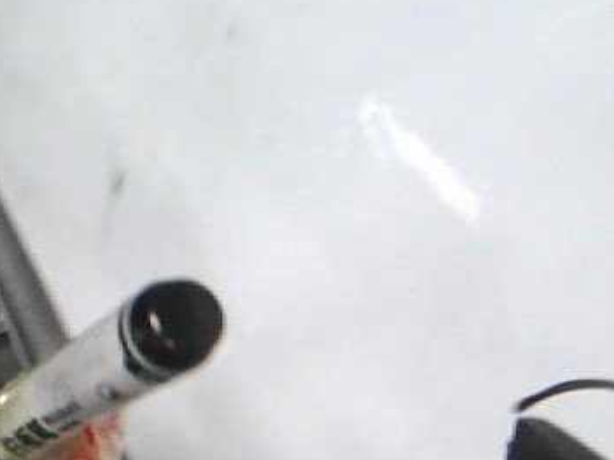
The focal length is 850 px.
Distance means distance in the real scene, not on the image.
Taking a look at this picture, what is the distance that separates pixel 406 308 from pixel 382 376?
22 millimetres

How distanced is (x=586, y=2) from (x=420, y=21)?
50 mm

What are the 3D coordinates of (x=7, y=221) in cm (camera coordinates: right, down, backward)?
(-13.6, -0.4, -38.0)

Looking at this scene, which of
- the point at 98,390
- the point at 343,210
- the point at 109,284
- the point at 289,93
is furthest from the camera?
the point at 109,284

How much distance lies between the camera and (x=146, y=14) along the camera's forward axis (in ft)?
1.152

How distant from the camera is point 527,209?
0.804ft

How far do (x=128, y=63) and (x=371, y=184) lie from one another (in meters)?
0.133

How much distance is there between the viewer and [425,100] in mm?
269

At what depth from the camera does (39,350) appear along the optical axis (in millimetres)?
341

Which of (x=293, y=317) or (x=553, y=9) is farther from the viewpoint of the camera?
(x=293, y=317)

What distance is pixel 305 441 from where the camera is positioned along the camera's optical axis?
269 millimetres

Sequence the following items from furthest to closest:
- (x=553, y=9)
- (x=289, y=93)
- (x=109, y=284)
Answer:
(x=109, y=284) → (x=289, y=93) → (x=553, y=9)

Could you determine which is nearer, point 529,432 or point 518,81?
point 529,432

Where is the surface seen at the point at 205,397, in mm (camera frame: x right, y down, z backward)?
(-35, 59, -295)

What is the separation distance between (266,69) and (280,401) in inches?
4.63

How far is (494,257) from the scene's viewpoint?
247 millimetres

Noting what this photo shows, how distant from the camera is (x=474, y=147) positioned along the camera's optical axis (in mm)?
257

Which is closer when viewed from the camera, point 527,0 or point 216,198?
point 527,0

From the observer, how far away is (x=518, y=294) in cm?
24.2

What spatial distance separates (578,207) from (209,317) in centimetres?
13.9

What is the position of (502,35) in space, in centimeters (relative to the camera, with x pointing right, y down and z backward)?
(5.6, -5.6, -25.9)

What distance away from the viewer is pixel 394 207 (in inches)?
10.57

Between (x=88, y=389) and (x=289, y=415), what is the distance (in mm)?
138
